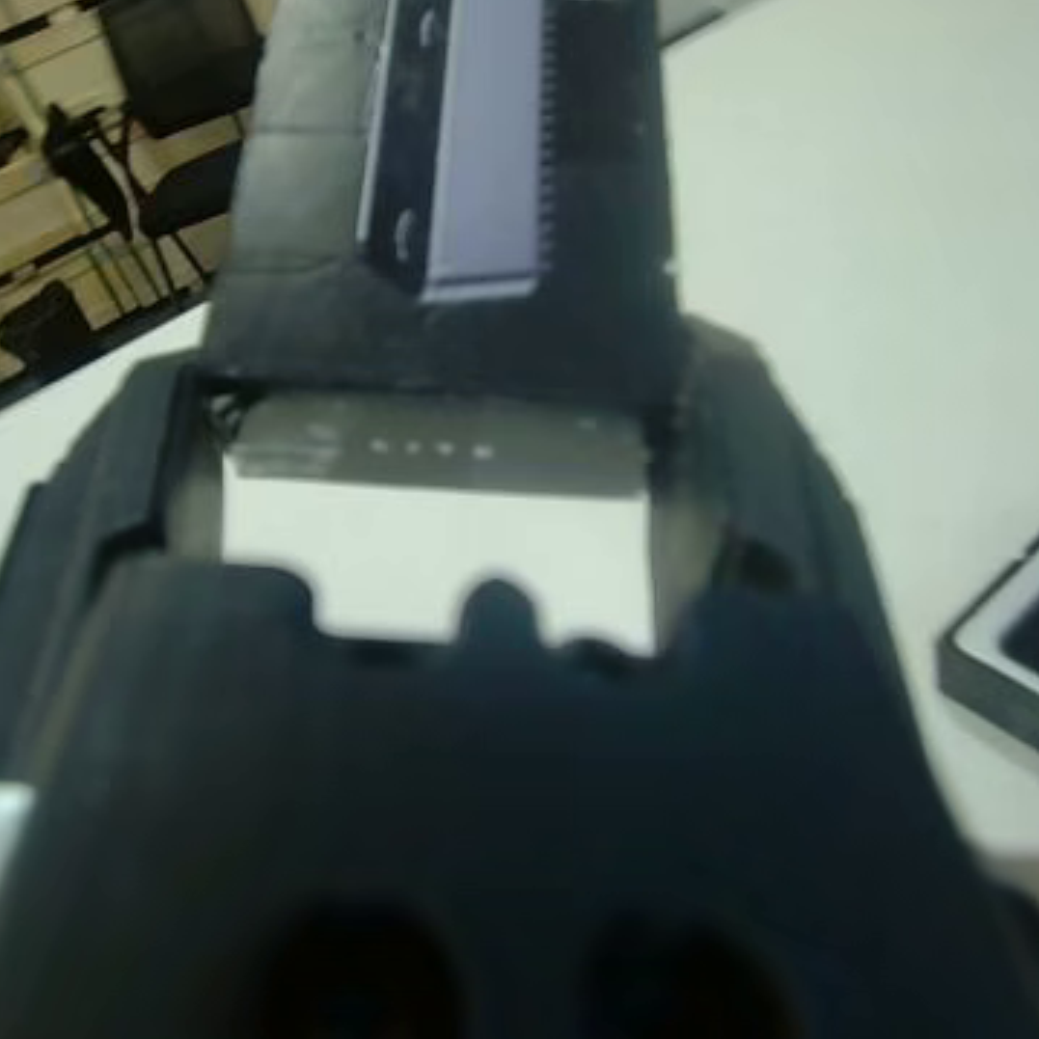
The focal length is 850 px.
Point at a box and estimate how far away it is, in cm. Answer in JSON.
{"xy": [452, 227], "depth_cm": 9.6}
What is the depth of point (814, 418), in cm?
32.3
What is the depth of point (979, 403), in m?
0.300
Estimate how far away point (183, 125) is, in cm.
237.5
